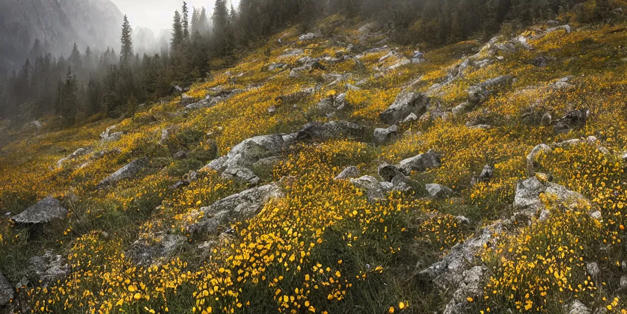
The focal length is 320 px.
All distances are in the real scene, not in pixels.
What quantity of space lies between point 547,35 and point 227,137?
92.3ft

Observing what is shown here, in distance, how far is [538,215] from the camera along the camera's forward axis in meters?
6.04

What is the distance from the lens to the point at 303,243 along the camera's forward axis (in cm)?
605

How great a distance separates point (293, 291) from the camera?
16.9ft

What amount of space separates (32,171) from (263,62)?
31921mm

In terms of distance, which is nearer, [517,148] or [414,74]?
[517,148]

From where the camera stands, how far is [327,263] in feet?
18.9

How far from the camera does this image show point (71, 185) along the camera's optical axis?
516 inches

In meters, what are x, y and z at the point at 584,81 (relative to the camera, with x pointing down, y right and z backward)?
(-3.18, 11.43, -13.59)

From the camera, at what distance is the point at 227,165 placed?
11570 millimetres

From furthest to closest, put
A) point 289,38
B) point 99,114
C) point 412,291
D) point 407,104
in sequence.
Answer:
point 289,38, point 99,114, point 407,104, point 412,291

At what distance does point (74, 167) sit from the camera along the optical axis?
16.3 metres

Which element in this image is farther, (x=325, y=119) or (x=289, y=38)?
(x=289, y=38)

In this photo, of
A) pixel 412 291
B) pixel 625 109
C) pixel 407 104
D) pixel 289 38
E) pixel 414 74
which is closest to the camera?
pixel 412 291

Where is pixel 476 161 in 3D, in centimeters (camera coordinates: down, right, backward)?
(12, 497, -980)

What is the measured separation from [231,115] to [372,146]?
1069cm

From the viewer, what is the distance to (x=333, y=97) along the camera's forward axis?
2052 cm

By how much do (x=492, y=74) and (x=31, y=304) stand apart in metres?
21.4

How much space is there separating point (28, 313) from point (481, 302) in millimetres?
7503

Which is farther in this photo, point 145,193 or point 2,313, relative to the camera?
point 145,193

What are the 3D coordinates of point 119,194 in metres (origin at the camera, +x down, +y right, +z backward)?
(1.20, -6.24, -10.34)

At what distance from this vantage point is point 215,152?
14.7 m

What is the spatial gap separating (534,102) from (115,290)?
15.0m
